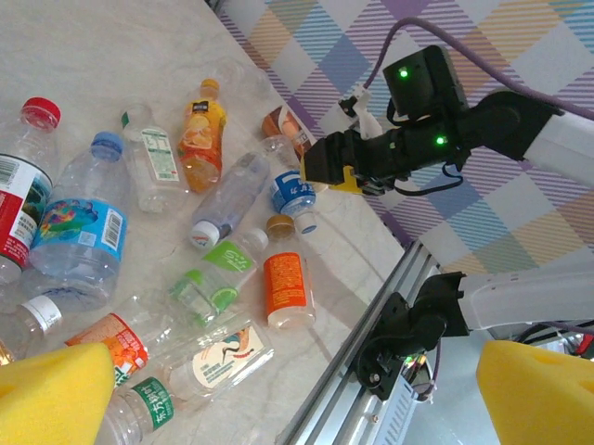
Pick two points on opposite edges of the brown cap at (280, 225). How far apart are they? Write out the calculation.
Real size ≈ 3.9 cm
Edges: (266, 225), (294, 225)
Size in pixels = 294 - 266 = 28 px
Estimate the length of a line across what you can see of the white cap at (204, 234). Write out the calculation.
Real size ≈ 3.4 cm
Edges: (194, 245), (214, 225)
Size in pixels = √((214 - 194)² + (245 - 225)²) = 28 px
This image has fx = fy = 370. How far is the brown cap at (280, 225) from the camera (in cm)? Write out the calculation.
Depth = focal length × real size / size in pixels = 370 × 3.9 / 28 = 51.5 cm
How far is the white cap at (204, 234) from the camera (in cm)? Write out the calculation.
Depth = focal length × real size / size in pixels = 370 × 3.4 / 28 = 44.9 cm
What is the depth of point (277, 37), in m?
0.82
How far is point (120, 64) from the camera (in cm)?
53.6
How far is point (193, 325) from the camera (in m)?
0.35
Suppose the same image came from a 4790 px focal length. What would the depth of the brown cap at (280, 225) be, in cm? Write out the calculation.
Depth = focal length × real size / size in pixels = 4790 × 3.9 / 28 = 667.2 cm
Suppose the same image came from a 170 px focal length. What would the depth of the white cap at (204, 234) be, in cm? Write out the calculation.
Depth = focal length × real size / size in pixels = 170 × 3.4 / 28 = 20.6 cm
